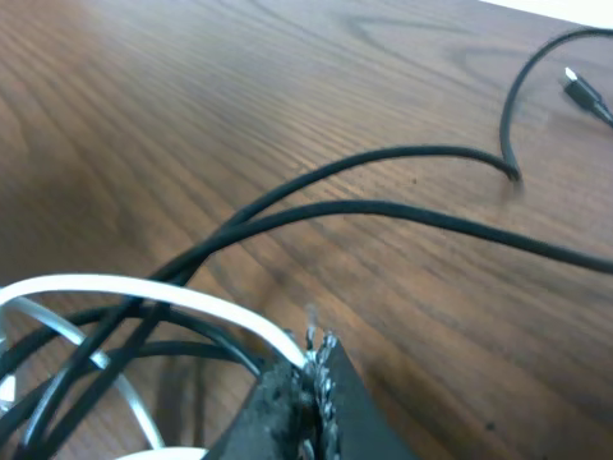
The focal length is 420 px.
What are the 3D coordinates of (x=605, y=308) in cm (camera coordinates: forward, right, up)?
(15.6, 11.2, -2.9)

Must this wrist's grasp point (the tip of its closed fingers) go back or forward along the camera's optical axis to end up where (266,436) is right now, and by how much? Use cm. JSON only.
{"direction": "back", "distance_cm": 3.4}

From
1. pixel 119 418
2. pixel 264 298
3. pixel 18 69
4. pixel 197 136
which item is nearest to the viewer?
pixel 119 418

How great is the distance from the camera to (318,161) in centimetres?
21.5

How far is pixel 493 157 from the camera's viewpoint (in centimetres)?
20.9

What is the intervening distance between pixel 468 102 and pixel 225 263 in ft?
0.579

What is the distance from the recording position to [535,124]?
233 mm

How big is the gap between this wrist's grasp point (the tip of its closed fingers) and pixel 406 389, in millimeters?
58

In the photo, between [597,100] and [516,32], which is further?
[516,32]

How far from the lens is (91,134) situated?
0.763ft

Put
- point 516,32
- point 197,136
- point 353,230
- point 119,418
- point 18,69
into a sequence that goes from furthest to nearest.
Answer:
point 516,32 → point 18,69 → point 197,136 → point 353,230 → point 119,418

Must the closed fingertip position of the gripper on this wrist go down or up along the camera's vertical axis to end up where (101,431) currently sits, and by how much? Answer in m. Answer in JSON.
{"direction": "down", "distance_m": 0.029}

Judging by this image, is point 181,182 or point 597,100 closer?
point 181,182

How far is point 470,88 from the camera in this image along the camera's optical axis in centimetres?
26.0

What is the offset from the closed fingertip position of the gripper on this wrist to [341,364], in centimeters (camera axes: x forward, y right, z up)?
(-1.3, 0.9, 0.8)

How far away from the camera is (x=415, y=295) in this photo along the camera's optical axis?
161 mm

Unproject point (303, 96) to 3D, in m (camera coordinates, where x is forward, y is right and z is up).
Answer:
(0.256, -0.002, 0.083)

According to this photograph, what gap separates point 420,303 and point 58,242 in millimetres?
157

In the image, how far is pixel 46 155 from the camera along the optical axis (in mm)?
222

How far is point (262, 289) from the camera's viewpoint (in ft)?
0.536

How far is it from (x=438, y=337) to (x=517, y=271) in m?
0.047

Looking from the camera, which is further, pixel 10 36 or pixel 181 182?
pixel 10 36

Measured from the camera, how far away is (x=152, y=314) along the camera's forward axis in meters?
0.132

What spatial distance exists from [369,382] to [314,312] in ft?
0.105

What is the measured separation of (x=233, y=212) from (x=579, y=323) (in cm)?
14.5

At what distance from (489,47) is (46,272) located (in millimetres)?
309

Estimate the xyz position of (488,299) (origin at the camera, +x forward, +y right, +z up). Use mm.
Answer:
(159, 69, -27)
